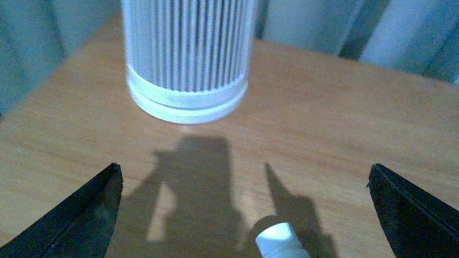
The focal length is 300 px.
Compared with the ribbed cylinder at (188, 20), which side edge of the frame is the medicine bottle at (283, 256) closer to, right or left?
right
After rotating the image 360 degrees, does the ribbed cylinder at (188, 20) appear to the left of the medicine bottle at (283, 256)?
yes
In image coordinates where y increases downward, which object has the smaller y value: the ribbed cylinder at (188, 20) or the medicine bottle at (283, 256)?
the ribbed cylinder
